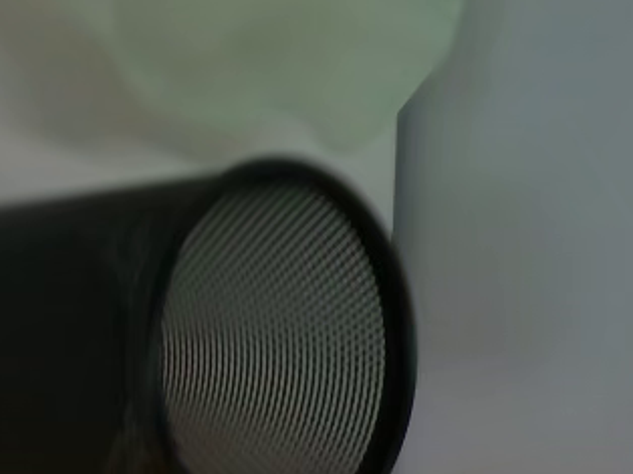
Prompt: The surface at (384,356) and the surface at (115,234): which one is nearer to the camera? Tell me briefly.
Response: The surface at (115,234), I think.

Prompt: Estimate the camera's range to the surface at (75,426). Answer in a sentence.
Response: I'd estimate 24.4 cm.

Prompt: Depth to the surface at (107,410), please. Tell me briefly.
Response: 23.7 cm or so.

